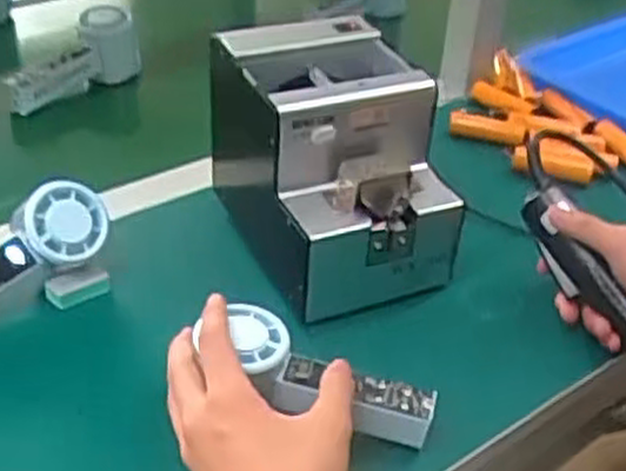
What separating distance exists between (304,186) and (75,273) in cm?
17.6

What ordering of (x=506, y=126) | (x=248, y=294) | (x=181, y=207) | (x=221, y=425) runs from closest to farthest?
1. (x=221, y=425)
2. (x=248, y=294)
3. (x=181, y=207)
4. (x=506, y=126)

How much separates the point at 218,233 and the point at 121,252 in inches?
3.41

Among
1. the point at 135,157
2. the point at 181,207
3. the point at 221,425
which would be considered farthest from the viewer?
the point at 135,157

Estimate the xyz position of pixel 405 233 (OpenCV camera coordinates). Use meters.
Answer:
(0.065, -0.001, 0.625)

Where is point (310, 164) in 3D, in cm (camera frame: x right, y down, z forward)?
(-0.2, -4.9, 62.6)

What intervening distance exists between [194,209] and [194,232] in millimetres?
35

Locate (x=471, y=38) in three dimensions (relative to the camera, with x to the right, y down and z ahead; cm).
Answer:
(17.2, -21.3, 97.9)

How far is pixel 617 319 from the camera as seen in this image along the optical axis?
1.981 feet

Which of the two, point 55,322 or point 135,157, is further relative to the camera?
point 135,157

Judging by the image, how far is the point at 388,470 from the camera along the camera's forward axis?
529mm

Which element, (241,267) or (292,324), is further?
(241,267)

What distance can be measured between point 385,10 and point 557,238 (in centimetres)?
56.6

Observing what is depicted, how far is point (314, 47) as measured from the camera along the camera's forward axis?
0.679 m

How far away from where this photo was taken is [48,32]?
1168 millimetres

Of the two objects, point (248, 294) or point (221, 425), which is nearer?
point (221, 425)

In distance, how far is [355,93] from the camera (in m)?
0.614

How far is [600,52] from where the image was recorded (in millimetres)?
997

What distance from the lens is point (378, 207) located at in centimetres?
61.6

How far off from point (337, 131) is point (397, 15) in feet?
1.783

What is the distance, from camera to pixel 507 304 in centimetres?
66.5

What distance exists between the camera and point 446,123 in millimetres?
873

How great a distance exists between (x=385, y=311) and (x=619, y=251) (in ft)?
0.559
